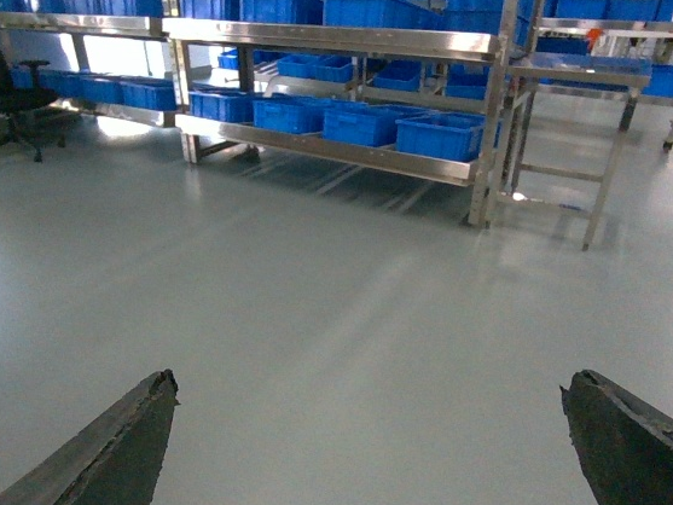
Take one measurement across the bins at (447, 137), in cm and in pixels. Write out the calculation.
Real size ≈ 40.0 cm
Edge pixels: (396, 137), (481, 137)
Size in pixels = 481 − 396 = 85 px
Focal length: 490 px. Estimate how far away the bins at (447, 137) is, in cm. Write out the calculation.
Depth = focal length × real size / size in pixels = 490 × 40.0 / 85 = 230.6 cm
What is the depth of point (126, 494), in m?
0.079
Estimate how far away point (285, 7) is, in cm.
234.4
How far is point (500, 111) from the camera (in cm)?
227.3
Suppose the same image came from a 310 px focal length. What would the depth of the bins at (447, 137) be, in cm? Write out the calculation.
Depth = focal length × real size / size in pixels = 310 × 40.0 / 85 = 145.9 cm
